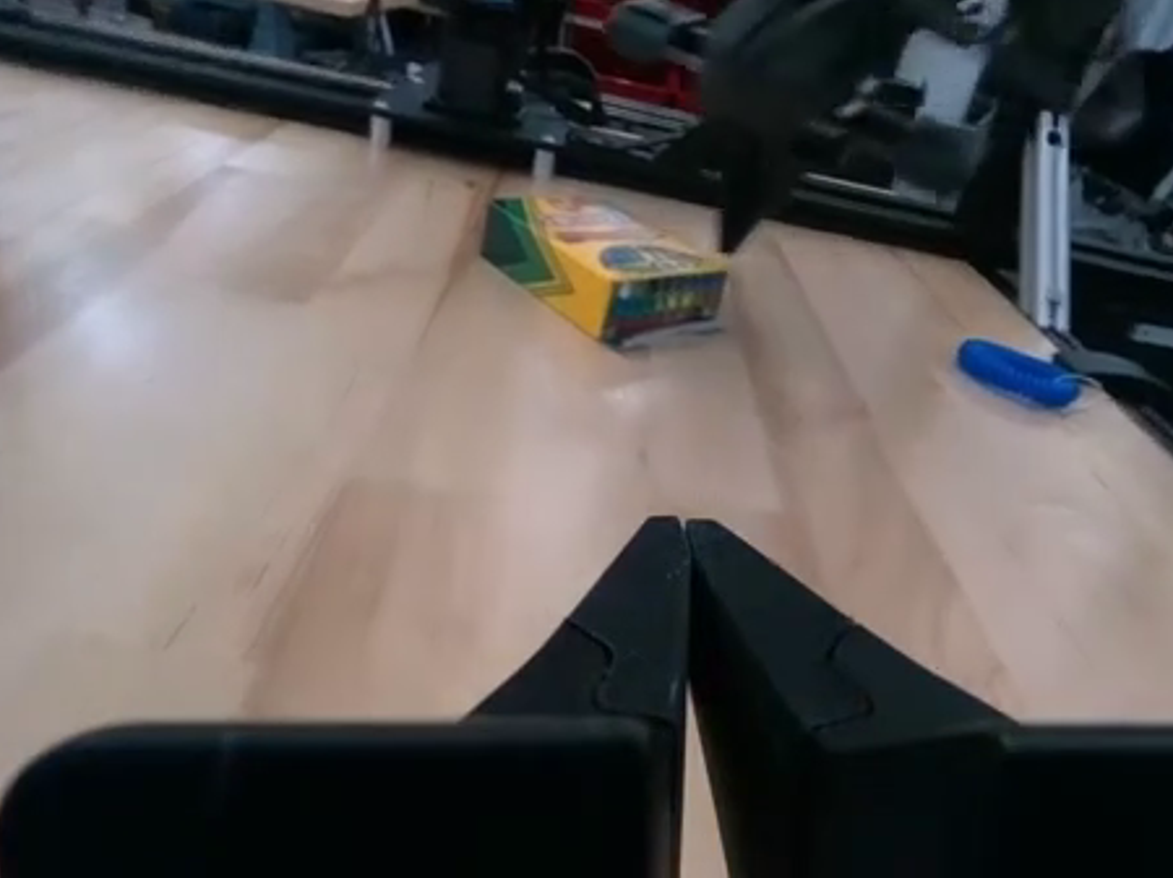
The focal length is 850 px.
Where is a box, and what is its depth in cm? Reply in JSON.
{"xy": [606, 267], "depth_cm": 35.4}
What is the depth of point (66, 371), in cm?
25.8
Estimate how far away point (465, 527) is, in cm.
23.3
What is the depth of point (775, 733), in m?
0.065
